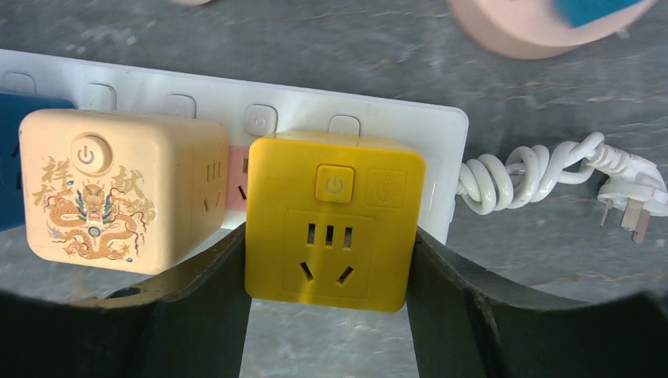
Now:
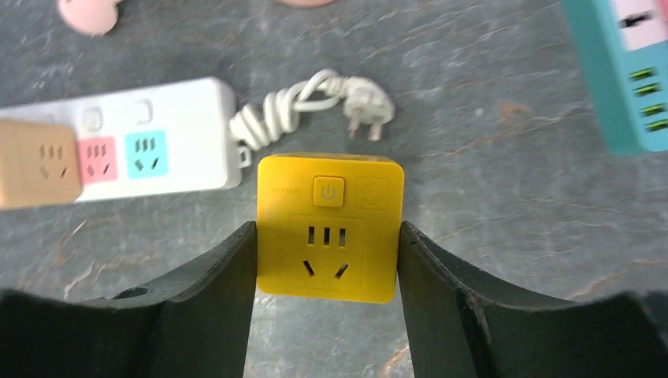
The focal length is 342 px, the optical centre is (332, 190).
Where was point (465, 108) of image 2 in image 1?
[648, 234]
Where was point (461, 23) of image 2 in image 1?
out of view
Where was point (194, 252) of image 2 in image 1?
[273, 320]
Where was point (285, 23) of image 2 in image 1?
[466, 68]
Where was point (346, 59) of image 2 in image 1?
[530, 139]
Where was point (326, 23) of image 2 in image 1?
[519, 84]
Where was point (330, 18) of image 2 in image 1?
[526, 80]
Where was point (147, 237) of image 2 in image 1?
hidden
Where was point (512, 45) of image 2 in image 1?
out of view
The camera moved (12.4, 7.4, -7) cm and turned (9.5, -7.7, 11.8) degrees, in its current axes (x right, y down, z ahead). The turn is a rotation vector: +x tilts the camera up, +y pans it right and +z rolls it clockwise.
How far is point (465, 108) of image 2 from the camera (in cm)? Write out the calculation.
In image 1: (648, 234)
Lens distortion: small
Without the rotation = (648, 234) rotated by (-9.5, 7.7, -11.8) degrees = (764, 221)
Shift in x = 764 - 465 = 299 px
Pixels from centre = 764 - 332 = 432 px
Depth = (focal length × move right - pixels from centre × move ahead) / shift = (342 × 12.4 - 432 × (-7)) / 299 = (4240.8 - (-3024)) / 299 = 7264.8 / 299 = 24.3 cm
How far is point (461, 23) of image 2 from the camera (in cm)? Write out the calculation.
In image 1: out of view, so can't triangulate
Estimated depth ≈ 24.0 cm
